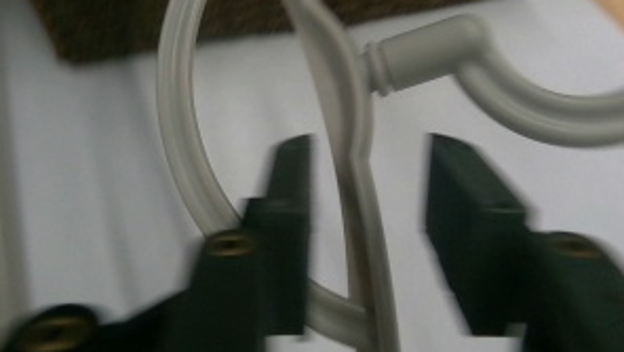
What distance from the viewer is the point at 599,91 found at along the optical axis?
33.3cm

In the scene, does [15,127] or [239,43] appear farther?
[239,43]

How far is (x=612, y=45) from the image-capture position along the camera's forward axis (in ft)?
1.18

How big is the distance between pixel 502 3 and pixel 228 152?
26.6cm

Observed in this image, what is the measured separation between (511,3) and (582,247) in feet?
1.20

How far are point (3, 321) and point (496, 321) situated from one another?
22.7cm

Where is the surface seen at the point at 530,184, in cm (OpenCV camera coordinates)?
(13.7, 0.5, 28.4)

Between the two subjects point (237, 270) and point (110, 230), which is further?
point (110, 230)

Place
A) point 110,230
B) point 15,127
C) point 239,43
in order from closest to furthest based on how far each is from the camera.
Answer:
point 110,230 < point 15,127 < point 239,43

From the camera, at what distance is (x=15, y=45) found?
29.9cm

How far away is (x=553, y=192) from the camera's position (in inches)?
11.11

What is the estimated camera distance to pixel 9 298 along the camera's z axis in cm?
22.5

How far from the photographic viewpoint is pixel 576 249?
0.07m

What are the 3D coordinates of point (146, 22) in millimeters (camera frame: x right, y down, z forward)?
(-103, -96, 284)

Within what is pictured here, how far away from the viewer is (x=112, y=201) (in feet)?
0.83

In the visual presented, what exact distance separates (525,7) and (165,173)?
1.043 feet

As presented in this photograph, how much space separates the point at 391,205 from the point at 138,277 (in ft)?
0.46

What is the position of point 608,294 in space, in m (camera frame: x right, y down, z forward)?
(0.039, 0.015, 0.059)

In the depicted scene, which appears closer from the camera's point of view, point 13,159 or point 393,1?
point 13,159

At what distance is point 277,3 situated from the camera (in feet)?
0.99

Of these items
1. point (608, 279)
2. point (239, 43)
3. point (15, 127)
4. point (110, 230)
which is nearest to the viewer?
point (608, 279)

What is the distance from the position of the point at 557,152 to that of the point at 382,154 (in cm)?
12.0

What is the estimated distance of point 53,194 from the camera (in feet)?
0.83
